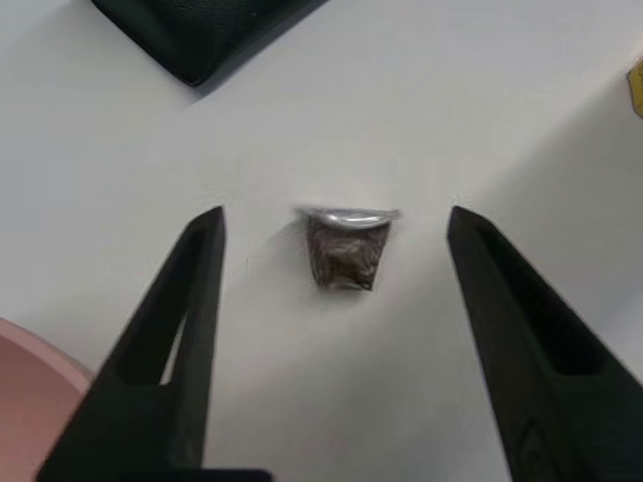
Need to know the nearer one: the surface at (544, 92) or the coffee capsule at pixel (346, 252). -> The coffee capsule at pixel (346, 252).
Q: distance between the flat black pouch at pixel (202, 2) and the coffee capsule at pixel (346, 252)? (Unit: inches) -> 4.1 inches.
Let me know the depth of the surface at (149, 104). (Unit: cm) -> 19.7 centimeters.
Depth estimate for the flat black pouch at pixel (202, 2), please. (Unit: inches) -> 7.2 inches.
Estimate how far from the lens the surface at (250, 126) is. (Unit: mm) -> 194 millimeters.
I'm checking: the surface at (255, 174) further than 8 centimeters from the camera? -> Yes.
